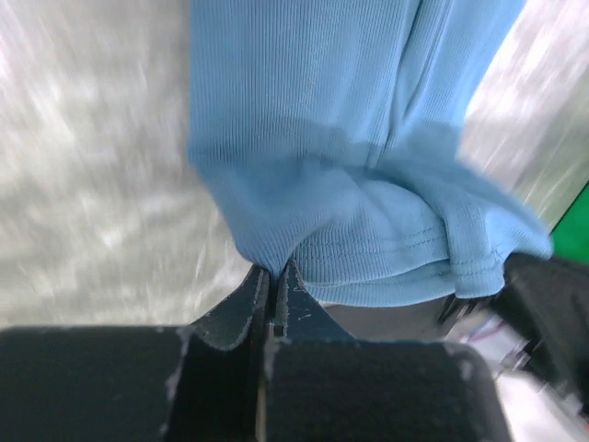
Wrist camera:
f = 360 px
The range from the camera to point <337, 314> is 31.7 cm.
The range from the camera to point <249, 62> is 15.7 cm.
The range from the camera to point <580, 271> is 17.8 cm.
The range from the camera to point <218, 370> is 4.6 cm.
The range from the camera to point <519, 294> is 19.6 cm.
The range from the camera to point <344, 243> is 15.8 cm.
